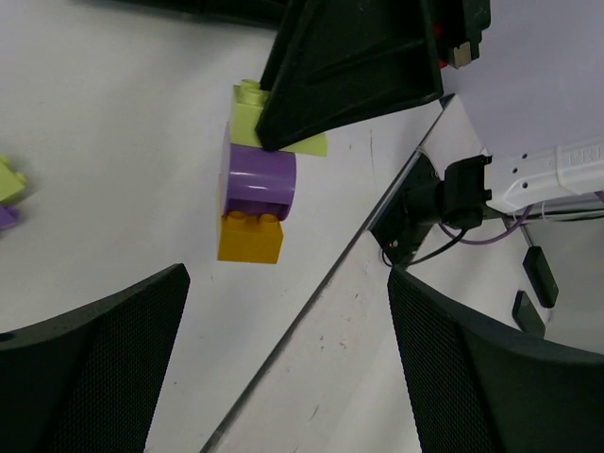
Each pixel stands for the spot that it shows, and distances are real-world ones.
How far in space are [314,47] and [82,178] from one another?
0.26 meters

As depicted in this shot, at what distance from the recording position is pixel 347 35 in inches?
5.55

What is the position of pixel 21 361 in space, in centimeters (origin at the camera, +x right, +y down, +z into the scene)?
(-4.8, 2.3, 6.3)

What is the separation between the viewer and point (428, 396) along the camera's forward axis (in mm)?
102

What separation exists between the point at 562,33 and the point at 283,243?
0.55 m

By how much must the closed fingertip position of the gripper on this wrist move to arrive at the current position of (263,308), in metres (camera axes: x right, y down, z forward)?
(-0.035, 0.071, 0.264)

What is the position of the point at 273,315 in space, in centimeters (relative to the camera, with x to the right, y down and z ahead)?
(-3.1, 9.8, 41.9)

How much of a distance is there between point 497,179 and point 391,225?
0.520 feet

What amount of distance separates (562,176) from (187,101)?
16.06 inches

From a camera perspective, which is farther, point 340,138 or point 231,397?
point 340,138

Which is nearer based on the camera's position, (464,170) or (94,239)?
(94,239)

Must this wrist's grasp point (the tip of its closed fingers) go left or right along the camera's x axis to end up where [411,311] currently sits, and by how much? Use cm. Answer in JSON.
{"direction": "right", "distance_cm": 4.2}

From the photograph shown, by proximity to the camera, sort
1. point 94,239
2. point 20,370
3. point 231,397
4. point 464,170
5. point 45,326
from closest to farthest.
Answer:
point 20,370 < point 45,326 < point 94,239 < point 231,397 < point 464,170

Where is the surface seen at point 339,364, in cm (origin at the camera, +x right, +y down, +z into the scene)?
(4.9, 17.4, 47.1)

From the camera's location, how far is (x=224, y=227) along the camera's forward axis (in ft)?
0.57

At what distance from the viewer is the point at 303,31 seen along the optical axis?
14.0 centimetres

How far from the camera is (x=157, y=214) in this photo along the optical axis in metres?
0.35

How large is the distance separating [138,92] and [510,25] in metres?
0.58

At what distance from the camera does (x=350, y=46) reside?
0.470 feet

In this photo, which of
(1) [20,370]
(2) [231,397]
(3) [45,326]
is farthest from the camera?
(2) [231,397]

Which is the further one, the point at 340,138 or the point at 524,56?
the point at 524,56

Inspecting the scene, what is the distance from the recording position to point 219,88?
15.95 inches

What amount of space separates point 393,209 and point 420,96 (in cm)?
42.1

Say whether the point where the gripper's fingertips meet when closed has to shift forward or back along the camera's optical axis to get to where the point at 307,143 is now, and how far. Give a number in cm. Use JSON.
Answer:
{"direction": "forward", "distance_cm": 2.3}

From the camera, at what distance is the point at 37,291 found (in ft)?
0.94

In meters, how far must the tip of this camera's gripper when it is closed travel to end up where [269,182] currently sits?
0.04

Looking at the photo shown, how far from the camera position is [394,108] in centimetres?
15.2
